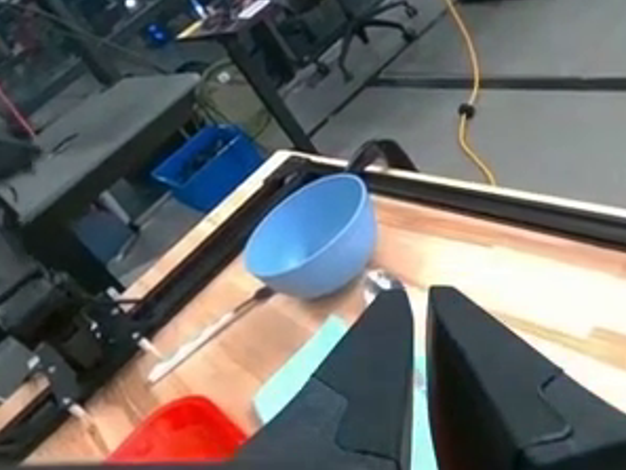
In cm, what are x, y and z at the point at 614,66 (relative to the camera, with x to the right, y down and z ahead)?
(106.3, -59.4, 232.6)

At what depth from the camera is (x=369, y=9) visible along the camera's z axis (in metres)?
3.706

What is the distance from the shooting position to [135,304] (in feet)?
3.044

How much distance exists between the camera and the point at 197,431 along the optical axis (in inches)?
26.36

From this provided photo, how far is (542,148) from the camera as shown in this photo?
221.8cm

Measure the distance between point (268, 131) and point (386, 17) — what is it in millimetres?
912

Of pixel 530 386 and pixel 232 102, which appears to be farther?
pixel 232 102

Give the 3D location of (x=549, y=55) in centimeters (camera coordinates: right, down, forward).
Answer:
(94.0, -71.3, 264.1)

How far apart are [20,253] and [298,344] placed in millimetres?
364

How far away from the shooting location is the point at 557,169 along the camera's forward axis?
2089mm

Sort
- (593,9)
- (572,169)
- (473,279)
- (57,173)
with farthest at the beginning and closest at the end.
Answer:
(593,9), (572,169), (57,173), (473,279)

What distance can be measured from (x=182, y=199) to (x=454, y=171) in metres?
1.488

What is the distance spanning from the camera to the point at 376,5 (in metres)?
3.720

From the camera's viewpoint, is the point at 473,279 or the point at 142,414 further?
the point at 142,414

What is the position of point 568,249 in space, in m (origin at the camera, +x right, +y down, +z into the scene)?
(0.213, 0.012, 0.563)

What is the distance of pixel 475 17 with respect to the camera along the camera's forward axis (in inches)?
131.76

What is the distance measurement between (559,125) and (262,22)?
1085 mm

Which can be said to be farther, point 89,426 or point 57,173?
point 57,173

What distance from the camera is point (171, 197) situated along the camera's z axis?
11.468ft

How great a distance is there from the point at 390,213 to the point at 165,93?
66.1 centimetres

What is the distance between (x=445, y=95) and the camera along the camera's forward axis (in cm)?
288.7

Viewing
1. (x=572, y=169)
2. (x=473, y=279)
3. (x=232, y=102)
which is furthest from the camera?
(x=232, y=102)

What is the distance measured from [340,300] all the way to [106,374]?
33.2 centimetres
